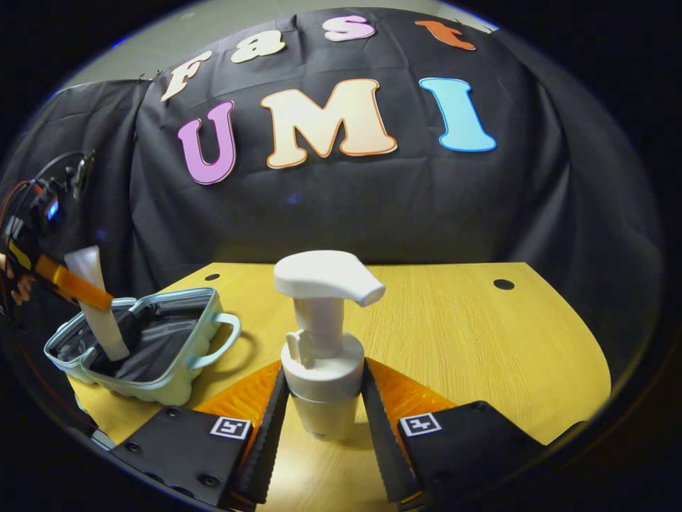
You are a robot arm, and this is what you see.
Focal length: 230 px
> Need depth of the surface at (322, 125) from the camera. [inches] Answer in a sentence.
The surface at (322, 125) is at a depth of 22.2 in.
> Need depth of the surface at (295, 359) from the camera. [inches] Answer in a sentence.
The surface at (295, 359) is at a depth of 4.0 in.
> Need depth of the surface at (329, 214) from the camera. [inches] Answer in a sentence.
The surface at (329, 214) is at a depth of 26.0 in.
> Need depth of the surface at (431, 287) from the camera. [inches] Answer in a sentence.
The surface at (431, 287) is at a depth of 20.7 in.
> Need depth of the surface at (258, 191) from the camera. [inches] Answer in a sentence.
The surface at (258, 191) is at a depth of 26.4 in.
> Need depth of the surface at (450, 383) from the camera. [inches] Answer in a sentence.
The surface at (450, 383) is at a depth of 9.8 in.
